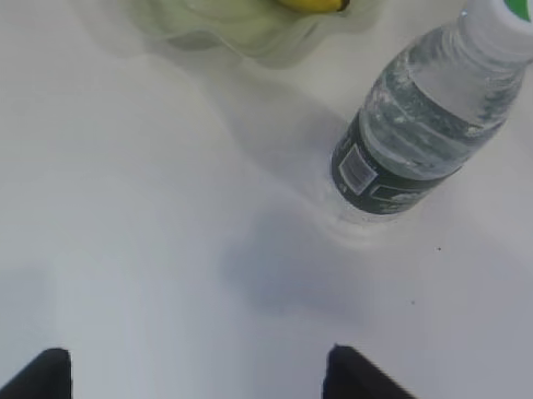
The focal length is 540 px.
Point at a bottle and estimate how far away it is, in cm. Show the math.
Position in the image: (418, 120)
Edge pixels: (398, 55), (484, 145)
Size in pixels = √((484 − 398)² + (145 − 55)²) = 124 px
Real size ≈ 5.7 cm
Depth = focal length × real size ÷ size in pixels = 540 × 5.7 ÷ 124 = 24.8 cm
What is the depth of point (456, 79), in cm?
22.0
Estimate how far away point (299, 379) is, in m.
0.323
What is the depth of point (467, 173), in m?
0.364
